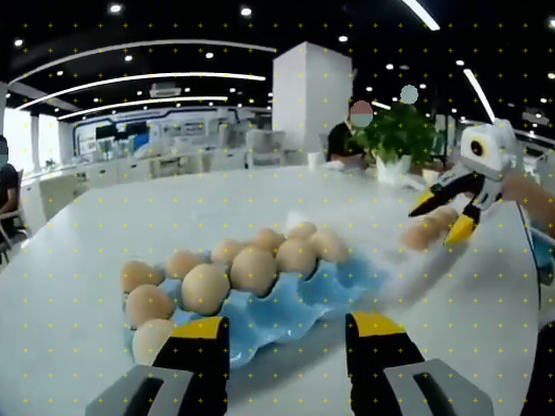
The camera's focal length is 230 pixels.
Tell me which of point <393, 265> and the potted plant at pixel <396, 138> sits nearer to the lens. point <393, 265>
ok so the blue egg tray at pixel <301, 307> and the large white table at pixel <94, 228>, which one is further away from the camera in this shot large white table
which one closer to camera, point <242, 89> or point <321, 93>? point <321, 93>
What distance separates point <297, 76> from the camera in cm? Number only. 323.4
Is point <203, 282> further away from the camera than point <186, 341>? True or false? true
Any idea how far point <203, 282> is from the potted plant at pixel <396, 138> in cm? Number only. 78.6
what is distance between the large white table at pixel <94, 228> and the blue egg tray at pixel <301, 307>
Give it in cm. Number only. 46.7
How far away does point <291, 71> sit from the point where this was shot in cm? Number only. 332.6
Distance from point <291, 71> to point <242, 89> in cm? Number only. 273.7
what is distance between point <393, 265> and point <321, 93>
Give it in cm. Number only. 362.4
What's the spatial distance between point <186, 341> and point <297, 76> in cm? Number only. 387.2
